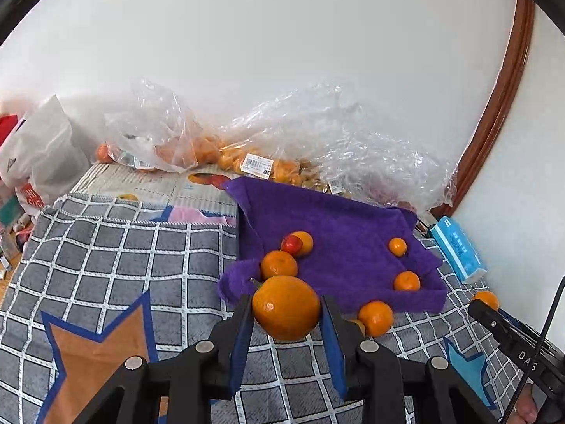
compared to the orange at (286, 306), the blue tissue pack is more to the right in this shot.
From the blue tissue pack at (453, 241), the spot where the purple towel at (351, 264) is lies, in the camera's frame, 27.5 cm to the left, 3.3 cm down and 10.0 cm back.
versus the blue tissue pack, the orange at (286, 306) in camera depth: closer
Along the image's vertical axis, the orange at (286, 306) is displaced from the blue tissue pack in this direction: down.
